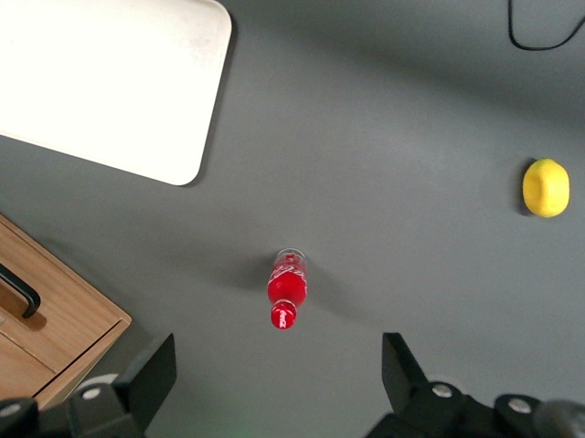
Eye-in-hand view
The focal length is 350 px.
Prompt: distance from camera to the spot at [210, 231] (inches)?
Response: 22.3 in.

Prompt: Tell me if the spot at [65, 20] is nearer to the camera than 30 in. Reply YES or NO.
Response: YES.

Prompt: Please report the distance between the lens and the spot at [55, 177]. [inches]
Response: 21.8 in.

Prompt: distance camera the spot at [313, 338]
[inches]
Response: 23.6 in.

